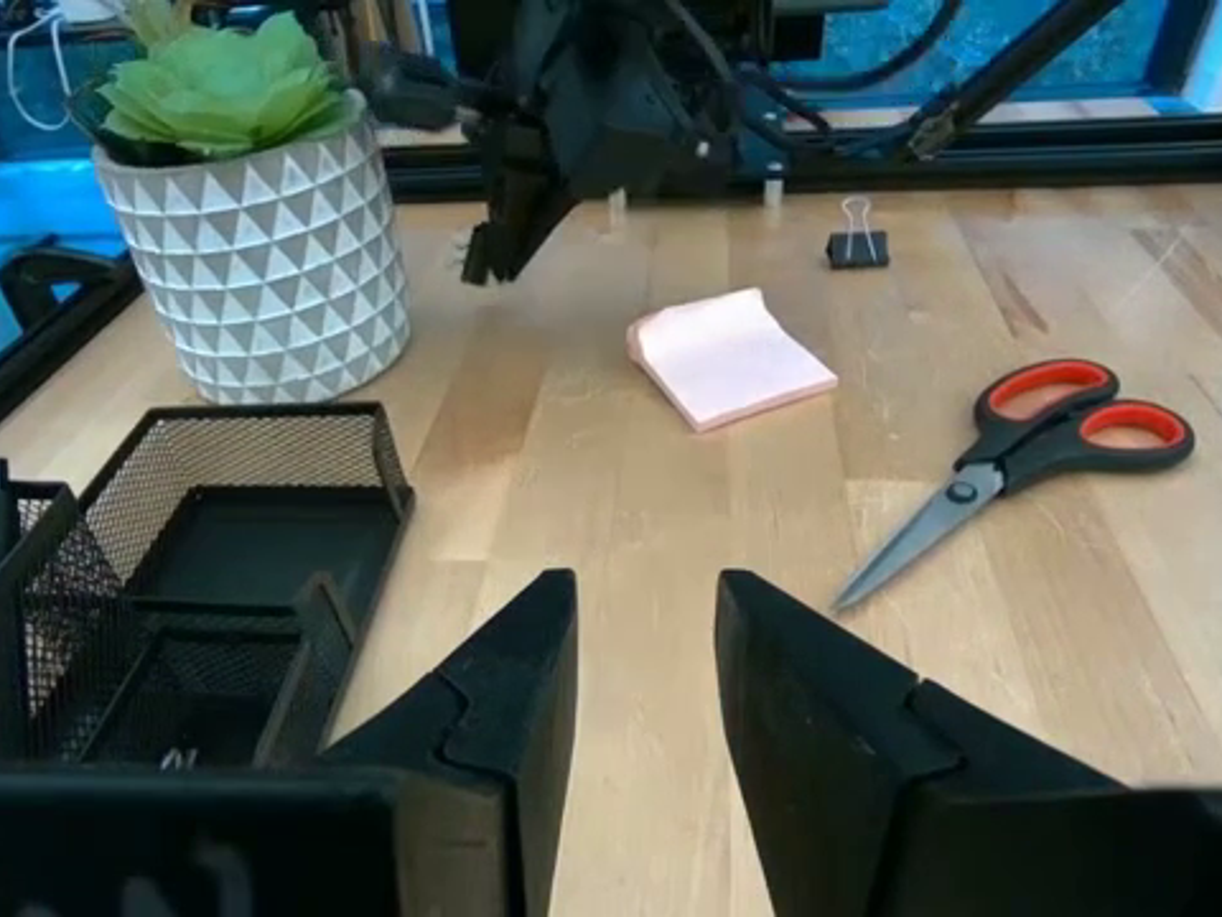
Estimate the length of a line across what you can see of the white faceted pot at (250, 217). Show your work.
Real size ~ 12.0 cm
Edge pixels: (145, 287), (396, 230)
Apparent size = sqrt((396 - 145)**2 + (287 - 230)**2) = 257 px
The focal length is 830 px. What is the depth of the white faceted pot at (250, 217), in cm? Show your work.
Depth = focal length * real size / apparent size = 830 * 12.0 / 257 = 38.8 cm
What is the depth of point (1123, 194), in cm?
52.4
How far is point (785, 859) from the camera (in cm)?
7.9
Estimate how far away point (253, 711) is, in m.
0.268
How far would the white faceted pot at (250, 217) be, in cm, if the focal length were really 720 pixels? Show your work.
Depth = focal length * real size / apparent size = 720 * 12.0 / 257 = 33.6 cm
